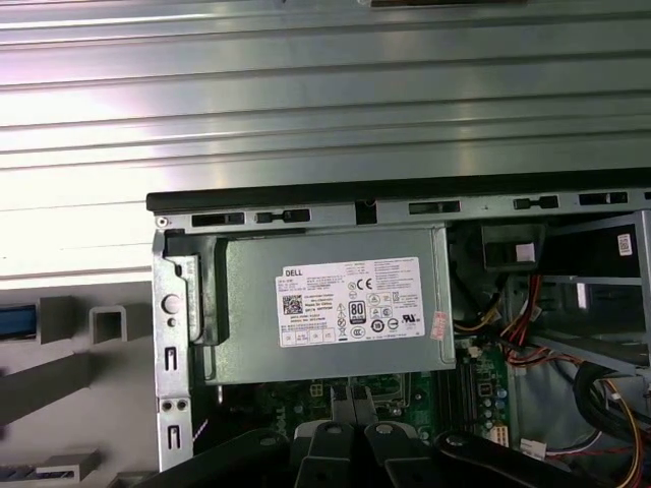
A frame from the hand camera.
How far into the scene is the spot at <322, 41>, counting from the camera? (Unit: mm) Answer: 386 mm
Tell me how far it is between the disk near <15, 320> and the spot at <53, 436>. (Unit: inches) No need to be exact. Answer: 5 in
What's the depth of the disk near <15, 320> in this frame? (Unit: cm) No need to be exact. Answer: 30 cm
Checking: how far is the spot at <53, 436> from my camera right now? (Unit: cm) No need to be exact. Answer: 35 cm
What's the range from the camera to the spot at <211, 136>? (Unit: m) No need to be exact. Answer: 0.38 m
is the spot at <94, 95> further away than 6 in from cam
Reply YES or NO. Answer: YES
